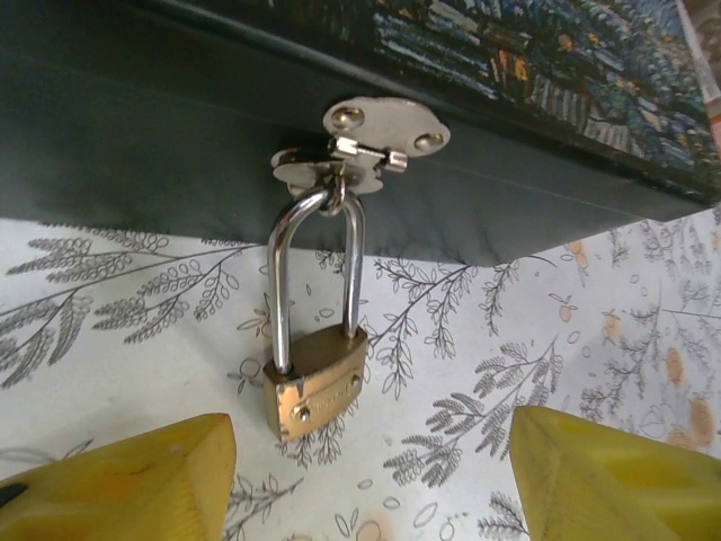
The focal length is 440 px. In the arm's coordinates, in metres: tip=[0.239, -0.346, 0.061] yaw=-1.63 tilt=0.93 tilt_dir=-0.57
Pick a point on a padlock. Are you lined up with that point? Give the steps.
Padlock: pixel (317, 390)
Spot straight below the gripper: (309, 429)
Error right in the image ≈ -0.002 m
Error up in the image ≈ 0.010 m
Image right, in the arm's axes = (cos(yaw), sin(yaw)) = (cos(-1.63), sin(-1.63)) = (-0.059, -0.998)
Image up, in the arm's axes = (-sin(yaw), cos(yaw)) = (0.998, -0.059)
Move = error right · image right + error up · image up = -0.002 · (-0.059, -0.998) + 0.010 · (0.998, -0.059) = (0.010, 0.001) m
New position = tip + move = (0.239, -0.346) + (0.010, 0.001) = (0.249, -0.345) m
Distance to move = √(0.010² + 0.001²) = 0.010 m
Lined up (within 0.02 m)? 0.010 < 0.02, so yes
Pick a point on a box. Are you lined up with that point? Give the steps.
Box: pixel (158, 124)
Spot straight below the gripper: (309, 429)
Error right in the image ≈ -0.051 m
Error up in the image ≈ 0.049 m
Image right, in the arm's axes = (cos(yaw), sin(yaw)) = (cos(-1.63), sin(-1.63)) = (-0.059, -0.998)
Image up, in the arm's axes = (-sin(yaw), cos(yaw)) = (0.998, -0.059)
Move = error right · image right + error up · image up = -0.051 · (-0.059, -0.998) + 0.049 · (0.998, -0.059) = (0.052, 0.048) m
New position = tip + move = (0.239, -0.346) + (0.052, 0.048) = (0.291, -0.298) m
Distance to move = √(0.052² + 0.048²) = 0.071 m
Lined up (within 0.02 m)? 0.071 ≥ 0.02, so no
